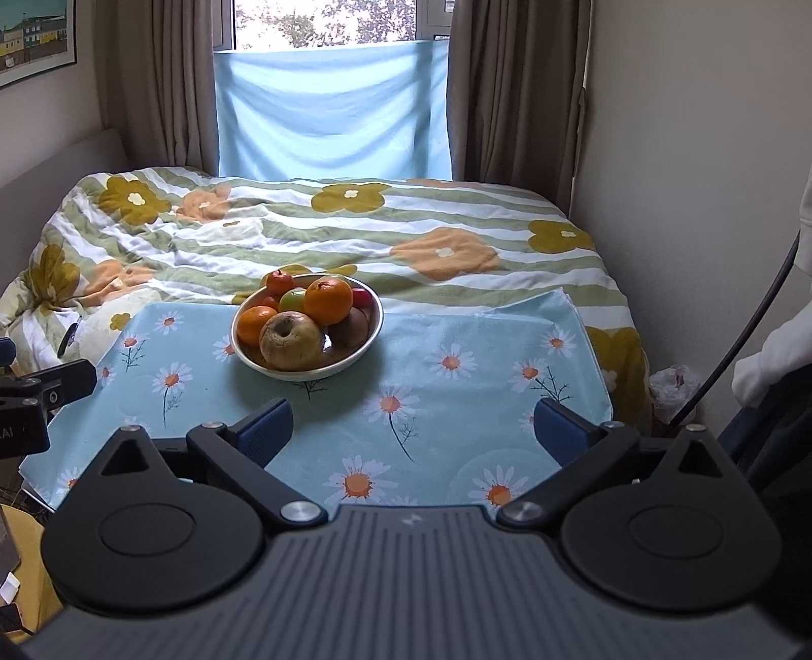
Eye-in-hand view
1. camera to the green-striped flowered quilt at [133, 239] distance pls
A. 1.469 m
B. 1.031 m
B
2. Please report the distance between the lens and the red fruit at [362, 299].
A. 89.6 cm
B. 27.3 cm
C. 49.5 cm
C
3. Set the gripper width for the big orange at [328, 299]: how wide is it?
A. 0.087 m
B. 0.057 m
B
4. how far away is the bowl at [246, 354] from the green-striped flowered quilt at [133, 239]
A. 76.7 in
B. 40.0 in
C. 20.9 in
B
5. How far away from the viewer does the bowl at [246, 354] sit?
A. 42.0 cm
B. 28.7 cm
A
